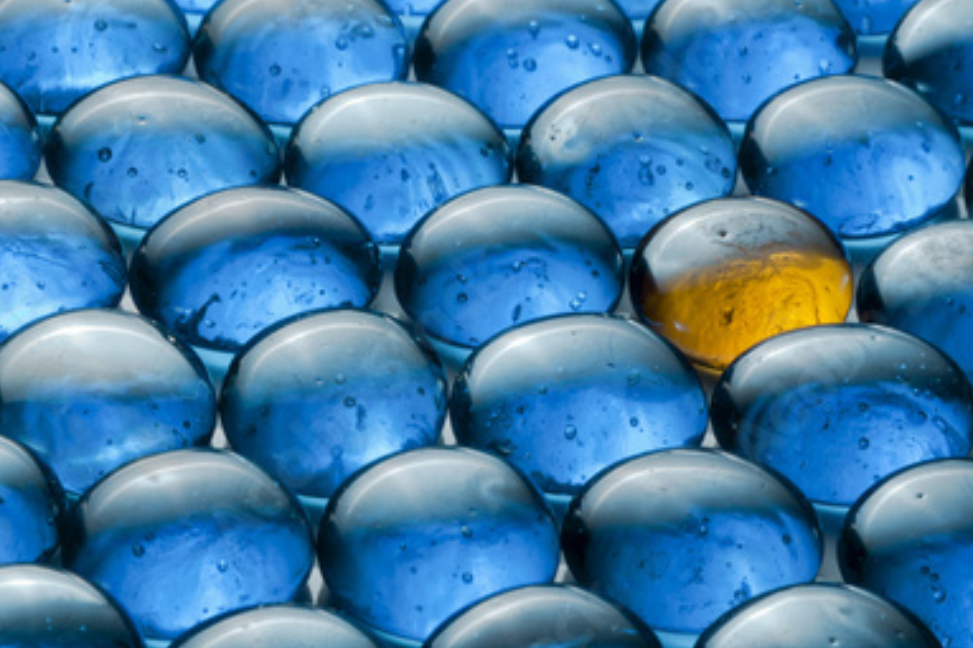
Query: How long is the yellow glass marble at pixel (738, 278) from one end to the other?
Result: 1.7 centimeters or so.
Query: Distance of the glass bead at pixel (844, 407) relative to the yellow glass marble at pixel (738, 278)?
Result: That's roughly 1.7 centimeters.
Query: distance camera the yellow glass marble at pixel (738, 278)
Result: 23.9 centimeters from the camera.
